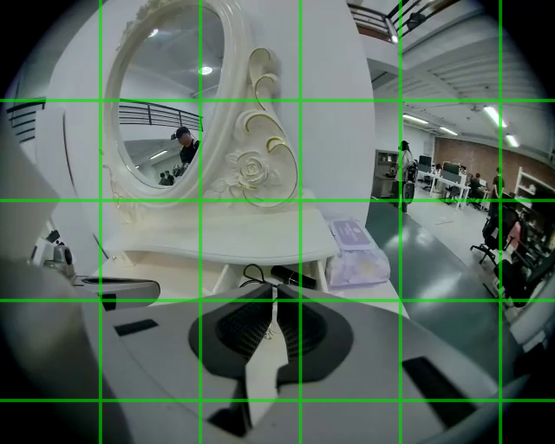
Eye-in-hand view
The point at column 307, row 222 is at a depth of 23.0 cm.
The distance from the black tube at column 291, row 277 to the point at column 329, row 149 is 25.3 cm.
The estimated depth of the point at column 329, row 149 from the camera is 23.9 cm.
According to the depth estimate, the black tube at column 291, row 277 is 19.4 cm from the camera.
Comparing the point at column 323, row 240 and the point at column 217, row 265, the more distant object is the point at column 217, row 265.
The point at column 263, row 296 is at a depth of 8.8 cm.
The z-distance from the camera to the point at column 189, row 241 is 22.0 cm.
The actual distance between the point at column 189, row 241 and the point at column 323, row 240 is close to 23.5 cm.
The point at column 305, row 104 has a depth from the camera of 19.9 cm.
